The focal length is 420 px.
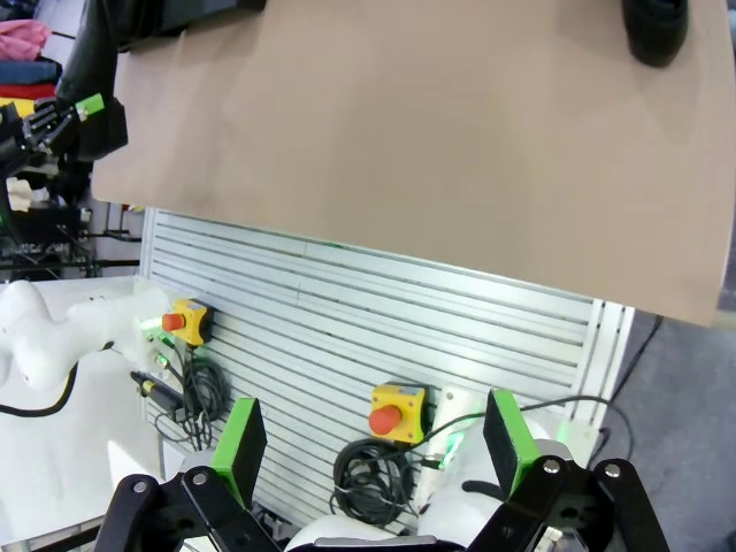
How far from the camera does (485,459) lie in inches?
17.38

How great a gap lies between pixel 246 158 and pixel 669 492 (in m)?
1.55

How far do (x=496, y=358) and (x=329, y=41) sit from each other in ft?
1.66

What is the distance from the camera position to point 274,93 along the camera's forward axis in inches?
22.11

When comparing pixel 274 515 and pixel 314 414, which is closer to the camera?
pixel 314 414

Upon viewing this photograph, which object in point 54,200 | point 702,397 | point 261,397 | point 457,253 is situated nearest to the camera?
point 457,253

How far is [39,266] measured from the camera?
274.8cm

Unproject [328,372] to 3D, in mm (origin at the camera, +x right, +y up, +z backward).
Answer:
(-72, -153, -717)

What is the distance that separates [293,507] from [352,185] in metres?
0.67

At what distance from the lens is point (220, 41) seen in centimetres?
61.4

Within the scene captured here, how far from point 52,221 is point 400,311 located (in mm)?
2990

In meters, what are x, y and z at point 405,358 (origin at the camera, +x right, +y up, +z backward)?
(0.055, -0.115, -0.644)

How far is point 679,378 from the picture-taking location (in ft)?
3.34

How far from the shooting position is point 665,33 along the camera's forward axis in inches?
10.57

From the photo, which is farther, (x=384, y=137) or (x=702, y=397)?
(x=702, y=397)

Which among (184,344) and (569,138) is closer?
(569,138)

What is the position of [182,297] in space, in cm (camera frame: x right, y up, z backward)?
(-43.1, -2.9, -89.6)

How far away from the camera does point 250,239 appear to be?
784 mm

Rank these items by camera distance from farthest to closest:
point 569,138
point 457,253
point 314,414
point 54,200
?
point 54,200 > point 314,414 > point 457,253 > point 569,138

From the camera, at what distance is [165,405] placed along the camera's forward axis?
0.92m

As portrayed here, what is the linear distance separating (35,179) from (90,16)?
5.641 ft

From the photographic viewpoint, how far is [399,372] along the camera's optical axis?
650 mm

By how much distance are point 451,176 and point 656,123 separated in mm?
240
